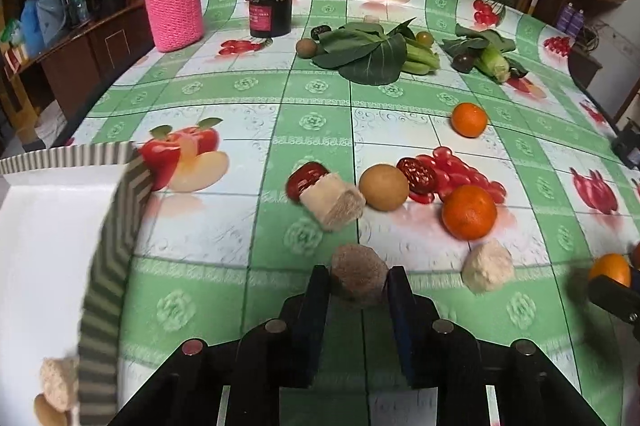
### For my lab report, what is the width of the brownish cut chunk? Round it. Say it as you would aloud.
One inch

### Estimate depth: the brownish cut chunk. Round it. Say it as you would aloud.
Four inches

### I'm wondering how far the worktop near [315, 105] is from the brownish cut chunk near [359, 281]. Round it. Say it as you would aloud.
Six inches

